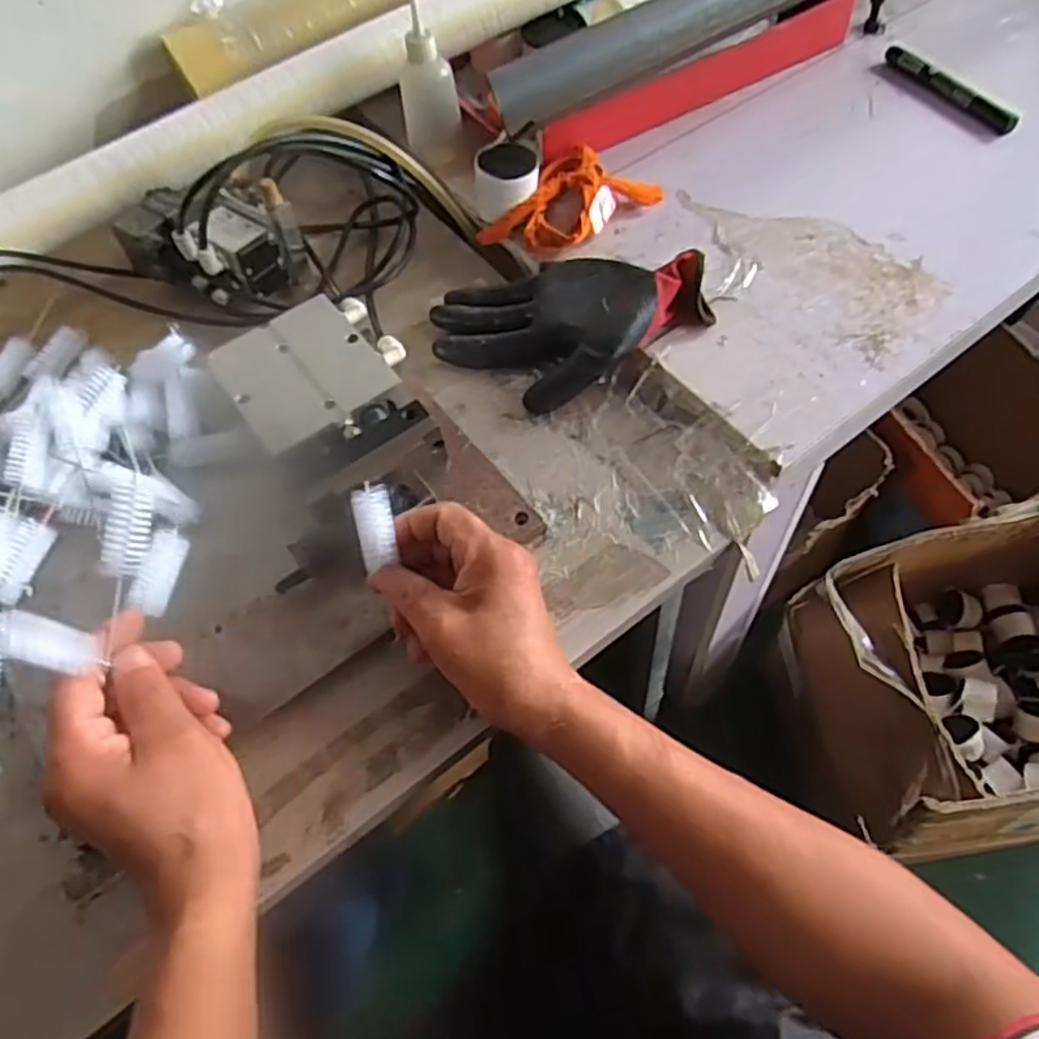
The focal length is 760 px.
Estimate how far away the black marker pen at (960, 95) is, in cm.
68.5
